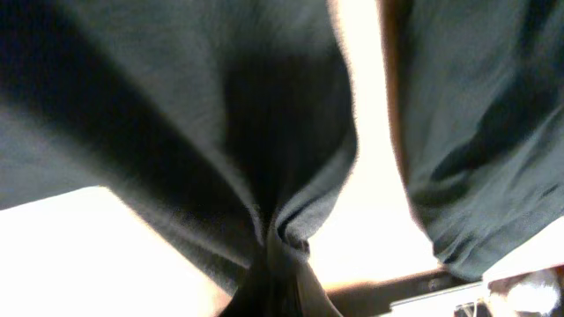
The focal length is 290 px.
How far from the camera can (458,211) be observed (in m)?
0.16

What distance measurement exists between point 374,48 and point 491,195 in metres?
0.14

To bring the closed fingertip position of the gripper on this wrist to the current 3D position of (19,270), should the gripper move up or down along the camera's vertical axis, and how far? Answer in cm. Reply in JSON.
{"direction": "down", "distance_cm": 4.3}

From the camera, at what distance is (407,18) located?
10.0 centimetres

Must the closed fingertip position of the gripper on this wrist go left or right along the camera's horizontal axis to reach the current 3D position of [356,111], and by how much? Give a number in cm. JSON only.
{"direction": "right", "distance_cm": 3.9}

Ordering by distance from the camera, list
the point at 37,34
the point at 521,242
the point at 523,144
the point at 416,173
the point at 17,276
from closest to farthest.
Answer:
the point at 37,34, the point at 523,144, the point at 416,173, the point at 17,276, the point at 521,242

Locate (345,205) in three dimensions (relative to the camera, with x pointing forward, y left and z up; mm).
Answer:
(197, -45, -33)

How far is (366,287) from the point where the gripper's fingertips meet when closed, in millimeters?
245

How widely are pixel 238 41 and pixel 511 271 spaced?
38.9cm

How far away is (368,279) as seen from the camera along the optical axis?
0.29 m

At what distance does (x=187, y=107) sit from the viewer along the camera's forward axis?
5.02 inches

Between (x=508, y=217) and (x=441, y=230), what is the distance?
8.4cm

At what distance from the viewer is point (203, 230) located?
17.3 cm

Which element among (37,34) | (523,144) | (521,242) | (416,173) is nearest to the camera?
(37,34)

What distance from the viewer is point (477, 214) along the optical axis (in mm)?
203

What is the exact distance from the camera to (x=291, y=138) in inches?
5.62

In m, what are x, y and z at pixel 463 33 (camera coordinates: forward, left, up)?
(0.102, -0.066, 0.045)

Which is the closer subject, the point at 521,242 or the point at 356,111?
the point at 356,111

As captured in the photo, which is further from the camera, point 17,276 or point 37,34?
point 17,276

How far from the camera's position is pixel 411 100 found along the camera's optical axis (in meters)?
0.12

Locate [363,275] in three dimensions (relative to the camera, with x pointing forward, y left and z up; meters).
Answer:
(0.277, -0.082, -0.115)

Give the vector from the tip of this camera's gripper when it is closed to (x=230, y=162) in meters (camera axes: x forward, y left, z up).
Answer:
(0.056, 0.026, 0.032)

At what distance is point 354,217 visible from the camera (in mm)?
208

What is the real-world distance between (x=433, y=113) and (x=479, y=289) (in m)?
0.27

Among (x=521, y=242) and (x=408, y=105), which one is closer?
(x=408, y=105)

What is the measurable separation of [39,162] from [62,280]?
0.13 metres

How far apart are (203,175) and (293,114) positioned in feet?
0.19
